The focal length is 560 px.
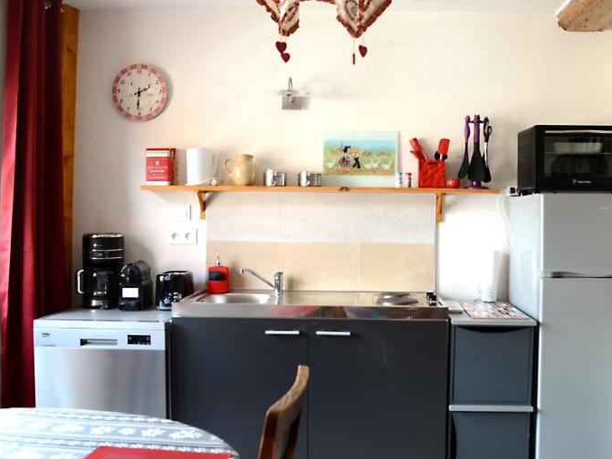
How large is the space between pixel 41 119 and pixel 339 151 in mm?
1586

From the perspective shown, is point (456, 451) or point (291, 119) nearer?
point (456, 451)

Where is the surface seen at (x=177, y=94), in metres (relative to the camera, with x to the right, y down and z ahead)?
(-0.74, -0.79, 3.36)

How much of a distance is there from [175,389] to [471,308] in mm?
1544

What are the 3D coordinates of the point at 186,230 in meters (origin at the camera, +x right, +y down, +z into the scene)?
(-0.69, 0.00, 3.37)

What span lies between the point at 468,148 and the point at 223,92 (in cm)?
146

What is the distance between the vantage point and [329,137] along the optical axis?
3.26m

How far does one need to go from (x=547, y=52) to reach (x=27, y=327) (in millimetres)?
3188

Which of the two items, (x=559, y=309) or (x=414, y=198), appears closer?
(x=559, y=309)

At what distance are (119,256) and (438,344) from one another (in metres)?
1.81

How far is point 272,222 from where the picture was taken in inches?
130

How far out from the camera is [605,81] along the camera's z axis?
3.10m

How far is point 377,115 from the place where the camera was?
10.6 feet

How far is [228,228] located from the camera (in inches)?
131

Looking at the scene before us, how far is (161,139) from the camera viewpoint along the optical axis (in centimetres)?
339

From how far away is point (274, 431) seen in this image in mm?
1164

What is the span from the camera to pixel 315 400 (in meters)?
2.73

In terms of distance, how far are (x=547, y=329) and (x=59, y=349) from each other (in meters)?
2.36

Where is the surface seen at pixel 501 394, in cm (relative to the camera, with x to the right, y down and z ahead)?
(94, 79, 264)

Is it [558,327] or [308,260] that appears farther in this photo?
[308,260]

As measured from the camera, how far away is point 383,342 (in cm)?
270
